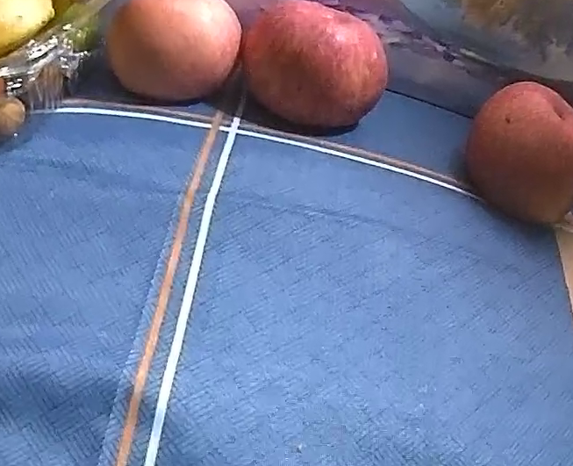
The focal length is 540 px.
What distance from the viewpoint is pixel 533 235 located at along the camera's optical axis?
0.946 ft

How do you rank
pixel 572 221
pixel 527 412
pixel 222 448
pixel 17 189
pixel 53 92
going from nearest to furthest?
pixel 222 448 → pixel 527 412 → pixel 17 189 → pixel 53 92 → pixel 572 221

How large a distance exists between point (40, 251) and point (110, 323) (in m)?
0.049

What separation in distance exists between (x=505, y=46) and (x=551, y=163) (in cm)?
10.7

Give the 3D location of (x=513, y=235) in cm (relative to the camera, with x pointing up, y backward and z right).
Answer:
(0.5, -28.3, 12.5)

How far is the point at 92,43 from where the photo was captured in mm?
282

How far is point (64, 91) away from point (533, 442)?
0.292 metres

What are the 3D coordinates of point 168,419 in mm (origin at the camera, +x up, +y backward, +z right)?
(-64, -176, -42)

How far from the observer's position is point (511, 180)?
0.277m

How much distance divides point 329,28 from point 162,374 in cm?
19.4

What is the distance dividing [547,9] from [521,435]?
0.873 ft

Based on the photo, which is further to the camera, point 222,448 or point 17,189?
point 17,189

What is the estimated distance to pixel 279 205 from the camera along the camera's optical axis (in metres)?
0.253

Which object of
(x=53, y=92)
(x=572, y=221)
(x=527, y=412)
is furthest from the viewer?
(x=572, y=221)

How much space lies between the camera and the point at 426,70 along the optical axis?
343 millimetres

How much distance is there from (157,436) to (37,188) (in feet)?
0.439

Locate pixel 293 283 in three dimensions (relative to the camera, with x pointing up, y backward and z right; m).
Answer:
(-0.021, -0.226, 0.003)

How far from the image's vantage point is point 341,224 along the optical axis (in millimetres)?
254

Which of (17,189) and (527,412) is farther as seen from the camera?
(17,189)

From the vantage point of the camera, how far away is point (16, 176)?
23.7 centimetres

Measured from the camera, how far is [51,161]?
0.808ft

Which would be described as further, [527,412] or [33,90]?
[33,90]

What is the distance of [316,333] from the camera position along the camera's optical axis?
0.213 metres
